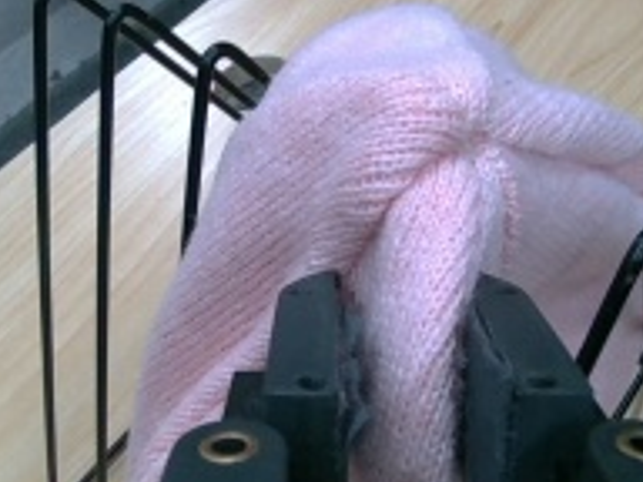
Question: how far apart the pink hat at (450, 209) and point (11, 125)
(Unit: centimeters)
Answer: 143.6

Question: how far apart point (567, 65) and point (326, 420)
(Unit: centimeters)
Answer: 37.9

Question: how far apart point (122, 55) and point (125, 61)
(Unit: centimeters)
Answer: 2.4

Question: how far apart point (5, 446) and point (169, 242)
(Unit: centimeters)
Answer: 12.1

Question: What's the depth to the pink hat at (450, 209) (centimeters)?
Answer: 9.1

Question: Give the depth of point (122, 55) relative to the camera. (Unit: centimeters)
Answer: 149.4

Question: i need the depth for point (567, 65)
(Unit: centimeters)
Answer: 40.7

